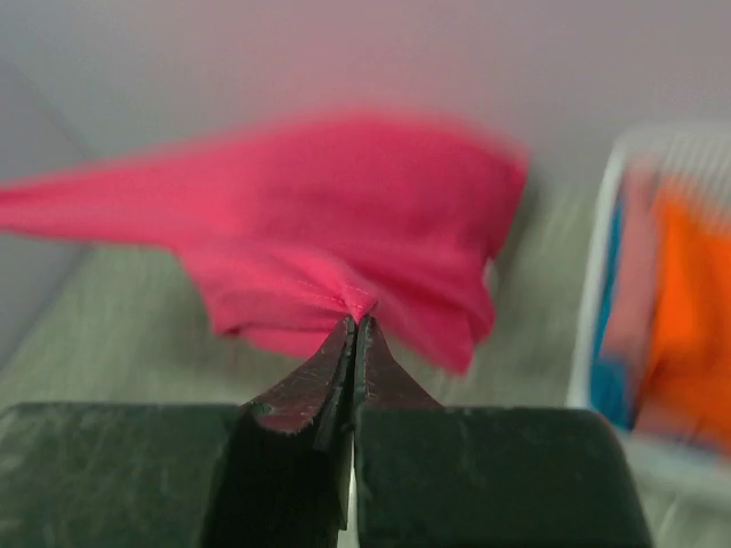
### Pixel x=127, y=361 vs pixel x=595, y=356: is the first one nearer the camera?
no

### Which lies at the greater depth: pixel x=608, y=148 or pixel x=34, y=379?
pixel x=34, y=379

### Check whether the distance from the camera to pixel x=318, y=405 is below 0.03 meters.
no

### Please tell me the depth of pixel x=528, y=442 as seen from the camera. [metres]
around 0.032 meters

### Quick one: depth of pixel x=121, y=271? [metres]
around 0.814 meters

